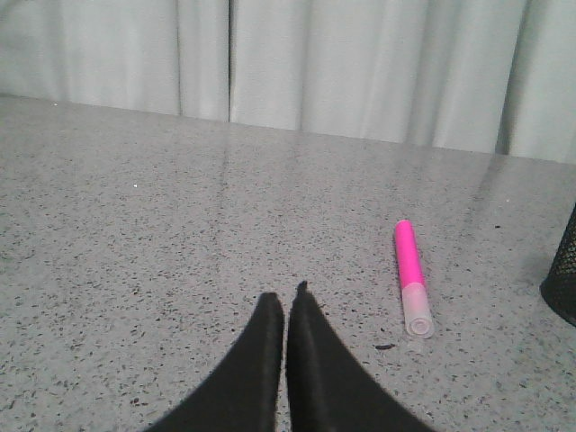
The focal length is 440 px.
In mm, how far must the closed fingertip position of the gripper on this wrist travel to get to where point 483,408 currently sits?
149

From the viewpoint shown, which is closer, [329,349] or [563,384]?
[329,349]

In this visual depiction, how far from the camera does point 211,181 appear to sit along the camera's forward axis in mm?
435

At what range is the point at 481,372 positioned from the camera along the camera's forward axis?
234 millimetres

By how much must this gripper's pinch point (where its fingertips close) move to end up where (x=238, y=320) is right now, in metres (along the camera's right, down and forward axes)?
(-0.028, 0.036, 0.133)

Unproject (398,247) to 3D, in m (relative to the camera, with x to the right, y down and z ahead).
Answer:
(0.082, 0.037, 0.334)

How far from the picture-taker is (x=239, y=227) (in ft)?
1.16

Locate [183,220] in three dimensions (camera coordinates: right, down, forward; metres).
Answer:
(-0.084, 0.017, 0.353)

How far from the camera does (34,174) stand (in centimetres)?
40.4

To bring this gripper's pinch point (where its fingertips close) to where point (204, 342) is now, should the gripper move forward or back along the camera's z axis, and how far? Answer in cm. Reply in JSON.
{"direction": "forward", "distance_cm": 11.5}

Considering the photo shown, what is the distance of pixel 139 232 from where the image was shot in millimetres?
328

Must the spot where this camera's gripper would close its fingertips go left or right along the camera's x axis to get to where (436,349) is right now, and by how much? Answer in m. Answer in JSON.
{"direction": "right", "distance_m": 0.082}

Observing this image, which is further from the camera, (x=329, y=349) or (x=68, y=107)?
(x=68, y=107)

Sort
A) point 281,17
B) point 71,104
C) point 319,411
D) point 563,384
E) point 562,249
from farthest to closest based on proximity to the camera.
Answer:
1. point 71,104
2. point 281,17
3. point 562,249
4. point 563,384
5. point 319,411

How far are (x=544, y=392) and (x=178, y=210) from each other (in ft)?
0.91

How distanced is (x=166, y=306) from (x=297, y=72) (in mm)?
455

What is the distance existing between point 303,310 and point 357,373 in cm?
2.6

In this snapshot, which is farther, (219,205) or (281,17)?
(281,17)

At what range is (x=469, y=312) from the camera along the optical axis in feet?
0.93

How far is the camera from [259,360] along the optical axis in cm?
8.0

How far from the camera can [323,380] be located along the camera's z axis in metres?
0.07

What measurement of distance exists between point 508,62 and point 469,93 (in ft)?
0.21

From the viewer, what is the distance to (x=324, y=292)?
11.15 inches

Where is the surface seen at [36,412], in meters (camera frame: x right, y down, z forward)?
(-0.104, 0.088, 0.184)

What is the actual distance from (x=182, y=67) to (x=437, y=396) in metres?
0.55

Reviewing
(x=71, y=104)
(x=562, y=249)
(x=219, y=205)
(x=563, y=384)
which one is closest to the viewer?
(x=563, y=384)

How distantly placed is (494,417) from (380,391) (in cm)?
17.3
